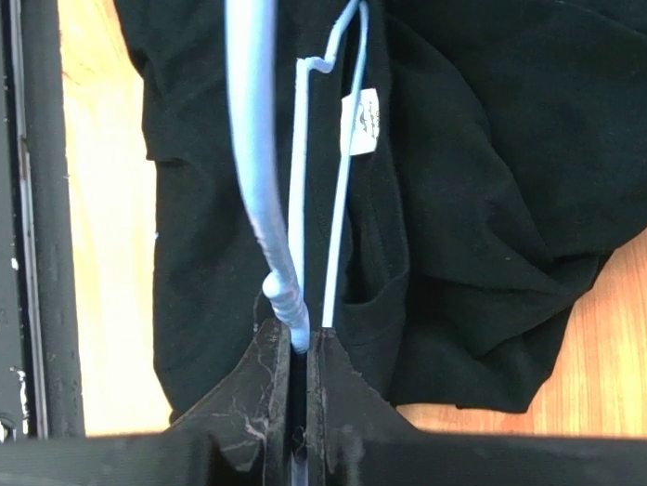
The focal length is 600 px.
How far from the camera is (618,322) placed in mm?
331

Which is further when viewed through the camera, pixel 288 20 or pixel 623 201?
pixel 288 20

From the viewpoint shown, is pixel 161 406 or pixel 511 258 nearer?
pixel 511 258

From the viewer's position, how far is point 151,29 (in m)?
0.330

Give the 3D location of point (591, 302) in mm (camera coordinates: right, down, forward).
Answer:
(148, 33, 333)

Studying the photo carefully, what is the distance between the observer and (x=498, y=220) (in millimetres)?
266

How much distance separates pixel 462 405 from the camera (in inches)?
12.29

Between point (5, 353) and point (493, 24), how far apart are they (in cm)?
35.0

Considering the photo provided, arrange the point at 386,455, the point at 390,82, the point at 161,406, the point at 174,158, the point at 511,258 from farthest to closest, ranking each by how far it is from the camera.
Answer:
the point at 161,406 > the point at 174,158 > the point at 390,82 > the point at 511,258 > the point at 386,455

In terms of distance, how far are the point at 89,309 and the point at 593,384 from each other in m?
0.303

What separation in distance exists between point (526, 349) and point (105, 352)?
0.820 feet

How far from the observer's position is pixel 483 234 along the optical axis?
26.5 centimetres

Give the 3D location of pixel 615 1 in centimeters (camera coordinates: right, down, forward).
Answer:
(13.9, -11.4, 29.2)

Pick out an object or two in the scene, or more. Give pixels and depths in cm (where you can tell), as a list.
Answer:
- hanger (256, 123)
- white neck tag (362, 123): 28.7 cm

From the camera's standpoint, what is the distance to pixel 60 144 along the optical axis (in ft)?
1.240

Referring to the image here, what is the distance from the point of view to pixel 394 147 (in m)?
0.299

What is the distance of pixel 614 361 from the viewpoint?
331 millimetres

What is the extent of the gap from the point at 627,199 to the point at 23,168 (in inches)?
13.69
